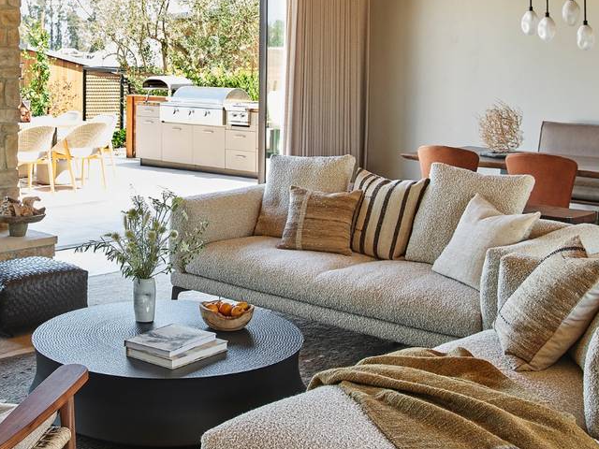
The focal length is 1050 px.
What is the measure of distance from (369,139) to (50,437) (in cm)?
727

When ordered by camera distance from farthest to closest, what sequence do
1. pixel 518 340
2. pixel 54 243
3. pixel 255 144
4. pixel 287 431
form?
pixel 255 144
pixel 54 243
pixel 518 340
pixel 287 431

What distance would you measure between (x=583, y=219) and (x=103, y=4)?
10182 millimetres

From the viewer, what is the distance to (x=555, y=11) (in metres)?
8.63

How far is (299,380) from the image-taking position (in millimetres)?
3950

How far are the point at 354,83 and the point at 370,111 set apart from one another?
0.39m

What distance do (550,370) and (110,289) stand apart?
3326mm

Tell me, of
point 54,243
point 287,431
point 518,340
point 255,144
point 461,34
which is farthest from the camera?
point 255,144

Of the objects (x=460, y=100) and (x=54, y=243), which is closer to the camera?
(x=54, y=243)

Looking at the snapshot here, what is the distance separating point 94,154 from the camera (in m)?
10.7

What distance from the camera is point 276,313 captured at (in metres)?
4.86

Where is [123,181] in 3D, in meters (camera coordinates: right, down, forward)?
(-1.90, -0.47, 11.19)

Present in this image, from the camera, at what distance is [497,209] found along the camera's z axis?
4857 mm

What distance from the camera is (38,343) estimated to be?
387 cm

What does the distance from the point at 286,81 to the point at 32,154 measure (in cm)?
259

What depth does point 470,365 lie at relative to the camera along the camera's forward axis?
3.37 metres

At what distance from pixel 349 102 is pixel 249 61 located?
5387mm

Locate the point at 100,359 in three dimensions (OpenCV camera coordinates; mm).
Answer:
(-710, 485, 3715)

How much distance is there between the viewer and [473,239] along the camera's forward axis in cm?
464

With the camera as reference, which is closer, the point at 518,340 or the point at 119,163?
the point at 518,340

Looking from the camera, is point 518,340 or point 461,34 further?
point 461,34

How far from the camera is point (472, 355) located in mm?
3527

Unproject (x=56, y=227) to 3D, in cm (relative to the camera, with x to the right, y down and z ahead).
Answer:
(-192, 3, 815)
